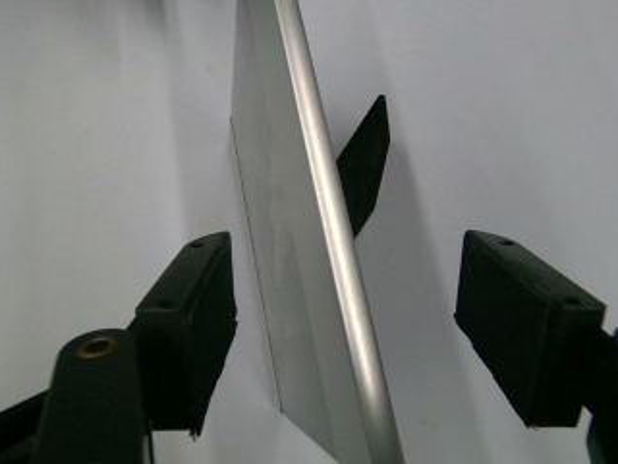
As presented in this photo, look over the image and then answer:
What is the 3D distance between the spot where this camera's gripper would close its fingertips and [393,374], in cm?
13.9

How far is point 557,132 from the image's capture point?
0.26 meters

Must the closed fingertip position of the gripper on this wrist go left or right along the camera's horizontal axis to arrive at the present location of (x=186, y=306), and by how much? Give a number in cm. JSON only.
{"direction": "left", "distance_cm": 3.0}

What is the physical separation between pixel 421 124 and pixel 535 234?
93mm

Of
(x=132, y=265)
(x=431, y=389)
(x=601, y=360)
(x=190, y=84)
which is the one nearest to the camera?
(x=601, y=360)

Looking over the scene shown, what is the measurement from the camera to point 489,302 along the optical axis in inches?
3.43

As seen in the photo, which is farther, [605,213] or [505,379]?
[605,213]

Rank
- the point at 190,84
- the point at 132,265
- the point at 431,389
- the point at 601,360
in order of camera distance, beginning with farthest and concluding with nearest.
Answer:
the point at 190,84 → the point at 132,265 → the point at 431,389 → the point at 601,360

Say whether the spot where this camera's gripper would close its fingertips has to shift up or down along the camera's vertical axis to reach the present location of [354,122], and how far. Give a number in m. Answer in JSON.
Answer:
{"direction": "up", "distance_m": 0.074}

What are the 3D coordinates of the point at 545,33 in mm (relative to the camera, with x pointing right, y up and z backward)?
(154, 129, -270)

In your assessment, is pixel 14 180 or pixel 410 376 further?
pixel 14 180

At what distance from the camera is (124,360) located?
6.3 centimetres

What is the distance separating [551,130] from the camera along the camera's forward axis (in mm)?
255

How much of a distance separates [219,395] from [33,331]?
0.11 m

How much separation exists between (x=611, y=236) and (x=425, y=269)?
109 millimetres

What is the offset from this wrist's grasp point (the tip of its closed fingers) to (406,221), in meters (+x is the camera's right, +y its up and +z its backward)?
(0.048, 0.013, -0.133)

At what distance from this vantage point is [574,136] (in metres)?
0.25

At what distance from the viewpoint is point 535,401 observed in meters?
0.07

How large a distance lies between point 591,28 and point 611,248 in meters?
0.15

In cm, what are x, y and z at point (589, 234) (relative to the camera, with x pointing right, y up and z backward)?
(16.2, -0.2, -23.9)

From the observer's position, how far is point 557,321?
6.8 cm

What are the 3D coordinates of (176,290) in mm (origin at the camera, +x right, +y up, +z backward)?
(-23, -10, -74)

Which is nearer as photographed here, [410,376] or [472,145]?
[410,376]

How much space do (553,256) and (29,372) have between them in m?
0.30

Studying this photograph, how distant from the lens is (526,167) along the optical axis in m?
0.25

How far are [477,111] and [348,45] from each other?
0.09m

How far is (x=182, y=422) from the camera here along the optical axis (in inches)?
2.88
